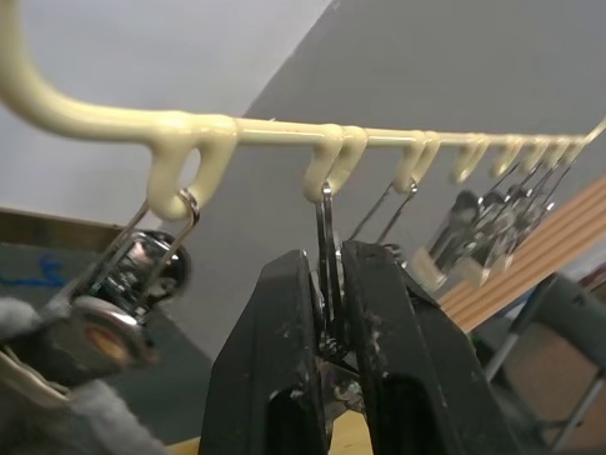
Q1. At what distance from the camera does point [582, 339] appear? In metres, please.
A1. 1.034 metres.

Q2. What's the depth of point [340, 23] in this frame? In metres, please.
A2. 0.894 metres.

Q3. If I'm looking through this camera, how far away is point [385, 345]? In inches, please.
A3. 2.7 inches.

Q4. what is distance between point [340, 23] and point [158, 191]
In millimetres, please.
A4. 883 millimetres.

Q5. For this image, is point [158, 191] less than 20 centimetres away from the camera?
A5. Yes.

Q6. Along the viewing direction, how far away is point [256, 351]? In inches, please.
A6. 2.8 inches.

